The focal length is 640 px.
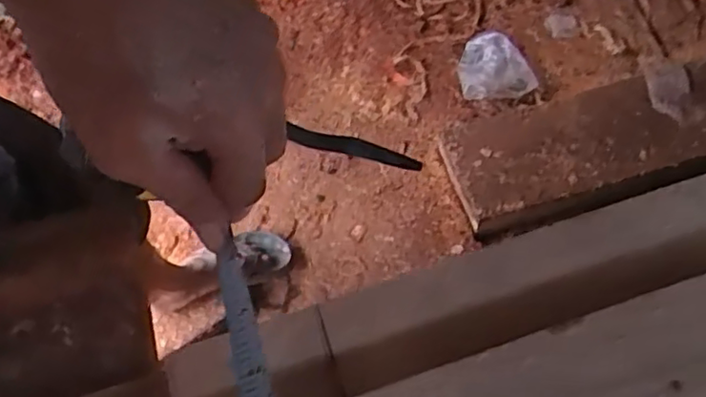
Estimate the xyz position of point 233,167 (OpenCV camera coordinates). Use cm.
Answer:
(-4.9, -1.3, 25.9)

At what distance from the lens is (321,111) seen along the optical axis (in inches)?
54.45

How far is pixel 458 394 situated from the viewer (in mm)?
247

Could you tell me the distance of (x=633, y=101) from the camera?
1334mm

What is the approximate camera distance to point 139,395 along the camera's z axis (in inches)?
12.61

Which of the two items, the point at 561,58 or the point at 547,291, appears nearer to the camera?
the point at 547,291

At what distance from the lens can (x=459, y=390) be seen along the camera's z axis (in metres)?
0.248

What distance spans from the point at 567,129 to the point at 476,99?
0.213m

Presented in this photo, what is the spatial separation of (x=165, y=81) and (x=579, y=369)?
18.9cm

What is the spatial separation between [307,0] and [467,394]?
1437 mm

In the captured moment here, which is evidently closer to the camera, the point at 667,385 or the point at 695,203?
the point at 667,385

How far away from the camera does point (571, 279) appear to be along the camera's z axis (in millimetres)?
278

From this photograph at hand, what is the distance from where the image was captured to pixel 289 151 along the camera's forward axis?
1308mm

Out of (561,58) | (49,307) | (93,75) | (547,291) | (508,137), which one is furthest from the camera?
(561,58)

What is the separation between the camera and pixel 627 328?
0.829ft

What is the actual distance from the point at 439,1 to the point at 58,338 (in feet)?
4.422

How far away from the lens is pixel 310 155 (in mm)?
1312

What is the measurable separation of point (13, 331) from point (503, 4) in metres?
1.395

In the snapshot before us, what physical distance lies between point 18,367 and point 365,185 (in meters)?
1.012

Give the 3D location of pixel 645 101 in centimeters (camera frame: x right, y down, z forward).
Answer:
(61.0, -20.2, 132.8)

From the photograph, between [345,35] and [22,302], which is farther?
[345,35]

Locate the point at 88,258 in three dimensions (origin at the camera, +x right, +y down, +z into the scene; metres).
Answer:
(-0.160, 0.036, 0.384)

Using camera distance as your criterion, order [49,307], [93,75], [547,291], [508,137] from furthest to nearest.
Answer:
[508,137] > [49,307] > [547,291] > [93,75]
